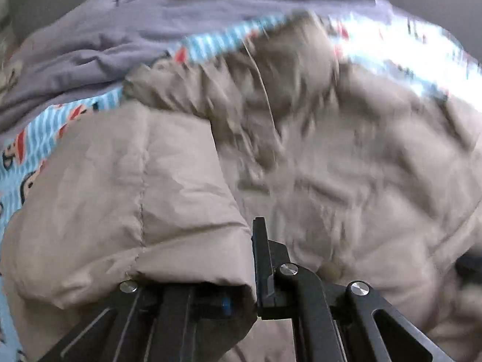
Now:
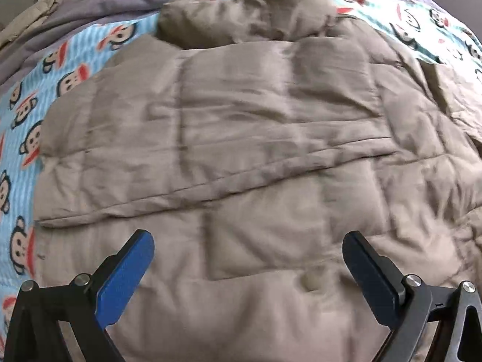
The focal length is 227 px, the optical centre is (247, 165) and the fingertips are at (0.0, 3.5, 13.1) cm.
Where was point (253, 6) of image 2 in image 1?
[242, 71]
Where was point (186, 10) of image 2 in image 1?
[154, 90]
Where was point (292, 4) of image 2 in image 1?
[292, 62]
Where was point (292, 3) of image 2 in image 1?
[291, 61]
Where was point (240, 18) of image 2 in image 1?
[230, 91]
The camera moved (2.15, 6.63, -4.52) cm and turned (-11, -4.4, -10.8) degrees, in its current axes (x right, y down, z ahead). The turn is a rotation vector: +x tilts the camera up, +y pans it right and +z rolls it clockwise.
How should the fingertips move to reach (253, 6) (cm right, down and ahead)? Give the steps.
In image 1: (242, 71)
Lens distortion: large, but it mostly cancels out here
With the camera's turn undone = (242, 71) rotated by (11, 4.4, 10.8) degrees = (284, 17)
Shift in x = 284 - 253 = 31 px
Pixels from centre = 284 - 247 = 37 px
Depth = (focal length * move right - pixels from centre * move ahead) / shift = (227 * 2.15 - 37 * (-4.52)) / 31 = (488.05 - (-167.24)) / 31 = 655.29 / 31 = 21.1 cm
Right of the camera ~ 0.7 cm
Down from the camera ~ -18.0 cm
From the fingertips = (right, down, depth) - fingertips = (0.7, -18.0, 21.1) - (0.0, 3.5, 13.1) = (0.7, -21.5, 8.0) cm
Would closing now pinch that exact spot? no
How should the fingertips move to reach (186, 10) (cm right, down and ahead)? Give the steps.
In image 1: (154, 90)
Lens distortion: too large to triangulate
Depth ~ 20.7 cm
Right of the camera ~ -6.9 cm
Down from the camera ~ -17.6 cm
From the fingertips = (right, down, depth) - fingertips = (-6.9, -17.6, 20.7) - (0.0, 3.5, 13.1) = (-6.9, -21.1, 7.6) cm
Would closing now pinch that exact spot? no
